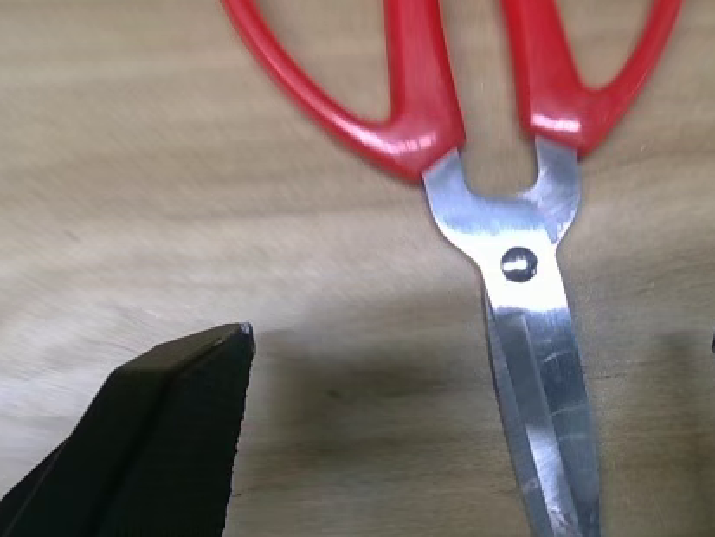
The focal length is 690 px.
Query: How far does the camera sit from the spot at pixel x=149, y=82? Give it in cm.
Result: approx. 12.7 cm
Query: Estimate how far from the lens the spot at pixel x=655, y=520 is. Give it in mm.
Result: approx. 107 mm
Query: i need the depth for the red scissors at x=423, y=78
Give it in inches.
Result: approx. 4.7 in
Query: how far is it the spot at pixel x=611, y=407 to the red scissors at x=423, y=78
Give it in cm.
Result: approx. 6.5 cm
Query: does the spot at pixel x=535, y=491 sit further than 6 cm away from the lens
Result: yes
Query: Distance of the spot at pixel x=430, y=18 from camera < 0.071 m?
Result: no
